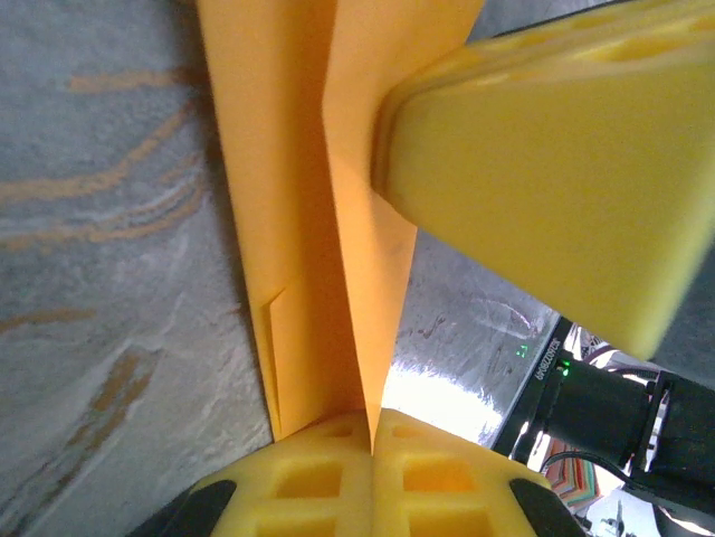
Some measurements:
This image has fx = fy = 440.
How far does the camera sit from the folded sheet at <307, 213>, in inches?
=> About 2.4 in.
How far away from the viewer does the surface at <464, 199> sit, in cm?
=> About 5.5 cm.
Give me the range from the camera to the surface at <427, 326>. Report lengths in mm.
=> About 118 mm.
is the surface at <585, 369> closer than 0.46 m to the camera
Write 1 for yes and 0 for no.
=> 1
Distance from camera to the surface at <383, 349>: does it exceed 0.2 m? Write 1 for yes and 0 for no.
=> 0
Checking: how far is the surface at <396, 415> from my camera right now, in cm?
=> About 8.5 cm.
